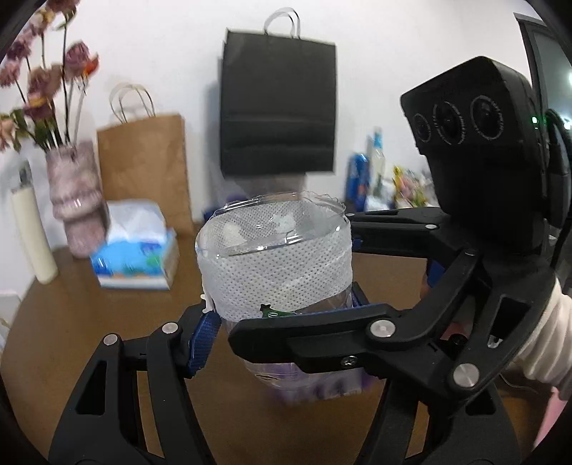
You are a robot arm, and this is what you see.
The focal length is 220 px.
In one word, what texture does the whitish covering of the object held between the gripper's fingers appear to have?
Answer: Mesh
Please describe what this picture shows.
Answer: A black robotic gripper holds a whitish, mesh-textured object above a brown table, with paper bags, a tissue box and a vase of flowers in the background.
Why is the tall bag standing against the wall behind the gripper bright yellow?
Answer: The tall bag behind the gripper is black, not bright yellow.
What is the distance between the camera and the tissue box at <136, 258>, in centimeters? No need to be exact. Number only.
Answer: 27
